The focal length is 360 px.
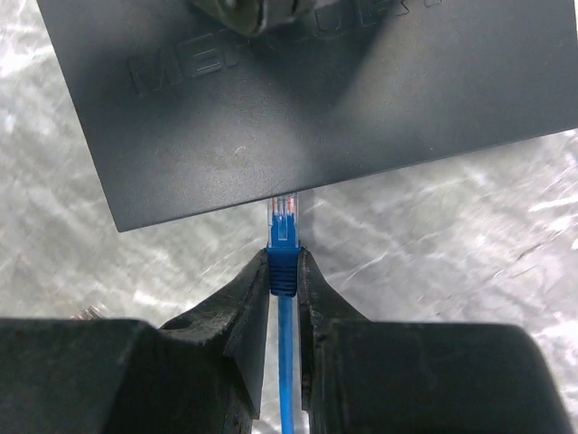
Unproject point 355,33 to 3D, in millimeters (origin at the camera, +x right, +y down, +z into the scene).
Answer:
(17, -53, 103)

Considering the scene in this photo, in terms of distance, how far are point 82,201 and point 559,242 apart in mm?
201

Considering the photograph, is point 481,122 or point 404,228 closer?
point 481,122

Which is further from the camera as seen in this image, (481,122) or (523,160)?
(523,160)

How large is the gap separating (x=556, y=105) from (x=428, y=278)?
0.076 meters

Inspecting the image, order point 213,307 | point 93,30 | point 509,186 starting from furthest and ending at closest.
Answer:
1. point 509,186
2. point 93,30
3. point 213,307

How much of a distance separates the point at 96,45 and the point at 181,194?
0.180 ft

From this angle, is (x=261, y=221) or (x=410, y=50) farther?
(x=261, y=221)

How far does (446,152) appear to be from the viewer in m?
0.107

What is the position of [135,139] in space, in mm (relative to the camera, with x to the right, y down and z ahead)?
(-55, -26, 120)

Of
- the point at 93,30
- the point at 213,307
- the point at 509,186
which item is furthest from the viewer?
the point at 509,186

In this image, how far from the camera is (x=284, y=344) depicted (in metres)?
0.150

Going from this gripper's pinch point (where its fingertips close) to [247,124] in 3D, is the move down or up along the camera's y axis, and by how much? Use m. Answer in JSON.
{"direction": "up", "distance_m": 0.047}

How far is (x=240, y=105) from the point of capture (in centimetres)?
11.3

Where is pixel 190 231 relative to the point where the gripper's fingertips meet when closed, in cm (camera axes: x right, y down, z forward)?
(-4.1, -1.2, 0.6)

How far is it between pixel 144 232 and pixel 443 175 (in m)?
0.129

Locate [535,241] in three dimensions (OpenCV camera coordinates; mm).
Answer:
(93, 10, 137)

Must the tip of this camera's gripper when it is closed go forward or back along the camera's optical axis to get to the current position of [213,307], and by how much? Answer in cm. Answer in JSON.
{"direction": "back", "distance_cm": 6.3}

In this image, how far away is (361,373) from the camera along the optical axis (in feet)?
0.102

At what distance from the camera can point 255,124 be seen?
113mm

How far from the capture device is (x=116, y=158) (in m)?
0.122

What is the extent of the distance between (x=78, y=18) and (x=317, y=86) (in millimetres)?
80

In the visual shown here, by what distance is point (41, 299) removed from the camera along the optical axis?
17.5cm

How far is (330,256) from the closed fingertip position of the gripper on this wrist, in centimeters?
2.0

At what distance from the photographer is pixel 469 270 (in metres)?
0.143

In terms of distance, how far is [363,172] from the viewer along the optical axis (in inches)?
4.45
